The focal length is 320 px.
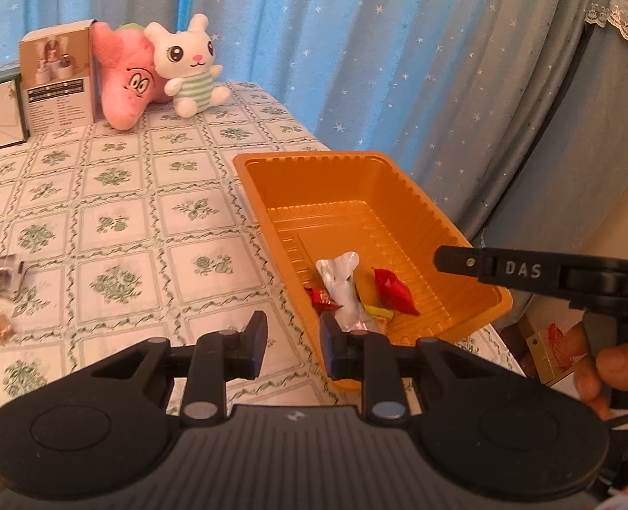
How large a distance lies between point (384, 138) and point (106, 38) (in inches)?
34.01

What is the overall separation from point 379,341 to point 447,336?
17.1cm

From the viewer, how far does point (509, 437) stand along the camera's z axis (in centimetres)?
4.8

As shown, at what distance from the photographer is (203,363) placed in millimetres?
79

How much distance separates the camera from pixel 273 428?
5.7 centimetres

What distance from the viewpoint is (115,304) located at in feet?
0.824

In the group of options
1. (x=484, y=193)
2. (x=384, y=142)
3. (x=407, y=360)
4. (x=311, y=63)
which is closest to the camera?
(x=407, y=360)

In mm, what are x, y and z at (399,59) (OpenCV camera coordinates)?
(247, -541, 760)

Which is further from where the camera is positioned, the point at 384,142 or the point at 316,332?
the point at 384,142

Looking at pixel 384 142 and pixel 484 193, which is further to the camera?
pixel 484 193

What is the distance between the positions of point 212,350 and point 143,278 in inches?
9.25

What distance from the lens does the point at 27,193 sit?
0.973 ft

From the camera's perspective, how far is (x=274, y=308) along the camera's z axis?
29.7cm

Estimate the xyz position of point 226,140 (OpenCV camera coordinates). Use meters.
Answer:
(-0.139, -0.183, 0.479)

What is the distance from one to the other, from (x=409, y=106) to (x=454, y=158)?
25.8 cm

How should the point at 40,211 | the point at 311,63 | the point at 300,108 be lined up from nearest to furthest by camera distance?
the point at 40,211, the point at 311,63, the point at 300,108

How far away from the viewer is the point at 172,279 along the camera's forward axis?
0.288m

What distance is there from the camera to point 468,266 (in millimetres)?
191

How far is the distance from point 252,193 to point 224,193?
4.08 inches

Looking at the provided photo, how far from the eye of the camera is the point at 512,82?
2.611ft

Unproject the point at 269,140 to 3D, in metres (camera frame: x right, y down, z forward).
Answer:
(-0.072, -0.188, 0.503)

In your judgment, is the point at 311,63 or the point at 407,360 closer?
the point at 407,360

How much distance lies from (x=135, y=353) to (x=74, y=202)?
1.128 feet
